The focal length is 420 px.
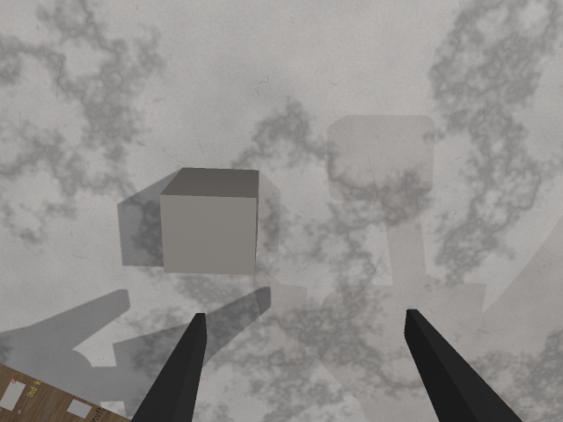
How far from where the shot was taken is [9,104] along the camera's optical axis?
0.165 meters

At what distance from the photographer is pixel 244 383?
0.697 feet

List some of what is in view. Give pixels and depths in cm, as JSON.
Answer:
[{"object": "block", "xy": [210, 221], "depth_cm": 14.2}]

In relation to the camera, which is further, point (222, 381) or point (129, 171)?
point (222, 381)

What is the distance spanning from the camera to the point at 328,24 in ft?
0.519

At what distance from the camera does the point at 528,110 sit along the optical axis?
17.1 centimetres

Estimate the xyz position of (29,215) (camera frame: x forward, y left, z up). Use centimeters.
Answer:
(18.0, 10.8, -0.2)

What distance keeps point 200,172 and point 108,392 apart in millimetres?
128

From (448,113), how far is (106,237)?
0.154 metres

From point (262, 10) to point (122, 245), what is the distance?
0.114m

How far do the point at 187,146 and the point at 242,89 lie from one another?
0.106 ft

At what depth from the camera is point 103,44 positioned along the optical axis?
159 millimetres

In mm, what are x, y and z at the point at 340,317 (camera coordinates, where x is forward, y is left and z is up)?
(201, -28, -51)

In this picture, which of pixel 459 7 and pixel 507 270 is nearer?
pixel 459 7

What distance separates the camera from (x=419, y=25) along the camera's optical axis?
0.159m

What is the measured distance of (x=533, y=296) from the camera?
0.657ft

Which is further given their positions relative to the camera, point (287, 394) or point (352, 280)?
point (287, 394)

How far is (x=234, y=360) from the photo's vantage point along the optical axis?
8.18 inches
